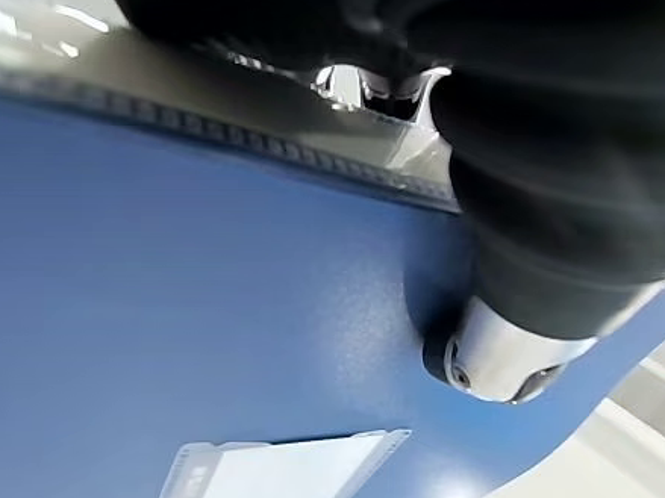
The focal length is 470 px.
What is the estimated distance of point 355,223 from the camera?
0.089 meters

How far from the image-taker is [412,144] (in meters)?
0.103

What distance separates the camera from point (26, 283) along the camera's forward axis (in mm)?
78

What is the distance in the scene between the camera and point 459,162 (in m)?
0.073

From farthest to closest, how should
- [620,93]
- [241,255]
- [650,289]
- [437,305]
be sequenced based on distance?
[437,305], [241,255], [650,289], [620,93]

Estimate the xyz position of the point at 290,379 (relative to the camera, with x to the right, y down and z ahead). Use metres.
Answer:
(-0.010, 0.031, 0.109)

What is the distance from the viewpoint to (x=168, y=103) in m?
0.077

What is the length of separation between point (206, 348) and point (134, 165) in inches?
1.57

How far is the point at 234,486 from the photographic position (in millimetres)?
124

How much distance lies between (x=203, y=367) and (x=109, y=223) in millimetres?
37

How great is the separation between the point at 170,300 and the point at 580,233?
6.9cm

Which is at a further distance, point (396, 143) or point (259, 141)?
point (396, 143)

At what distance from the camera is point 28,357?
85mm

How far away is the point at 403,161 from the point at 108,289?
0.060 metres

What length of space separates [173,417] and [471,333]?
69 millimetres

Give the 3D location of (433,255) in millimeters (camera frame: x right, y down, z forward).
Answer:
(21, 1, 100)

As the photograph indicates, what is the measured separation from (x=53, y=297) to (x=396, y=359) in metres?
0.074

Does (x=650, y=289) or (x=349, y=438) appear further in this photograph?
(x=349, y=438)

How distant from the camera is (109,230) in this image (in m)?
0.078

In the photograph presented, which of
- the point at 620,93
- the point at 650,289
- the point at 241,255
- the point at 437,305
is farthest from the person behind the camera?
the point at 437,305

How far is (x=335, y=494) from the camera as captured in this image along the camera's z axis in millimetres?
143

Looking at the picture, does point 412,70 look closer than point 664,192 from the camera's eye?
No

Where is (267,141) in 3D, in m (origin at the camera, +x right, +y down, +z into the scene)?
(-0.010, -0.017, 0.080)
